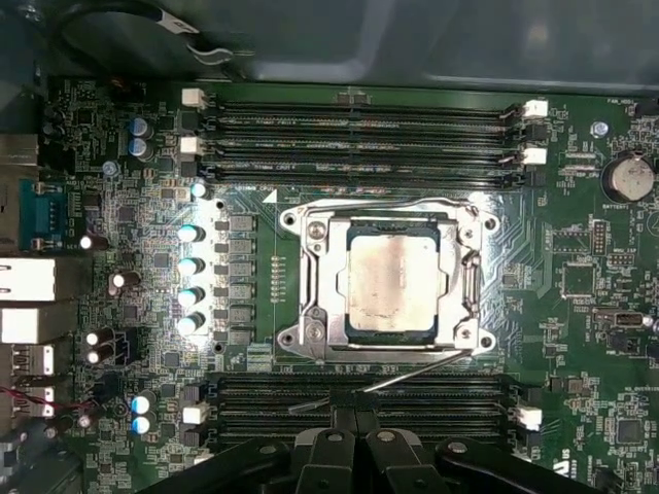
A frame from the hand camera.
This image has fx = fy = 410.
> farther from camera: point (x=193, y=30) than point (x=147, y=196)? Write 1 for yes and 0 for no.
0
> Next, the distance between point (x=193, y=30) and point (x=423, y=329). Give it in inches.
Just about 6.1 inches.
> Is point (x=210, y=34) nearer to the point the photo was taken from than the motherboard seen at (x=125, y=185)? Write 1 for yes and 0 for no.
1
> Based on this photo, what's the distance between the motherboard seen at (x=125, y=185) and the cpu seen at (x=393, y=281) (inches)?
Straight line: 5.2 inches.
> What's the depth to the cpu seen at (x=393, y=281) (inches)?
7.3 inches from the camera.
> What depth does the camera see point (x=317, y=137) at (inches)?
7.4 inches or so.
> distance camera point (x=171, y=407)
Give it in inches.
About 7.5 inches from the camera.
